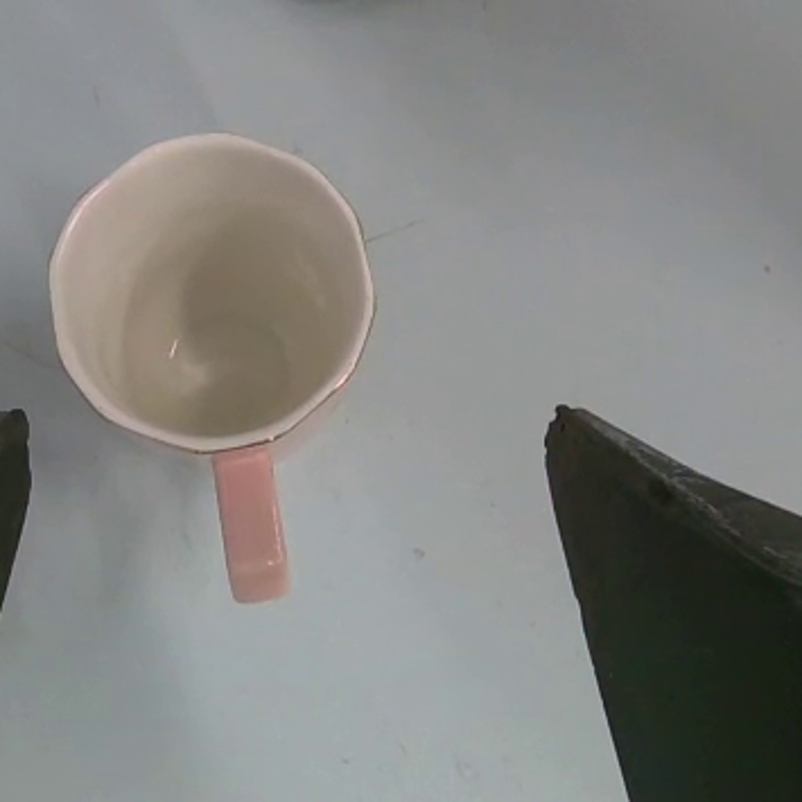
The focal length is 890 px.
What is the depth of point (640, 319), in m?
0.343
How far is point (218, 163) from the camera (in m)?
0.237
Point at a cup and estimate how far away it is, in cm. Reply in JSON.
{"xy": [208, 269], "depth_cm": 29.5}
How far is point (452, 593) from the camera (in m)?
0.313
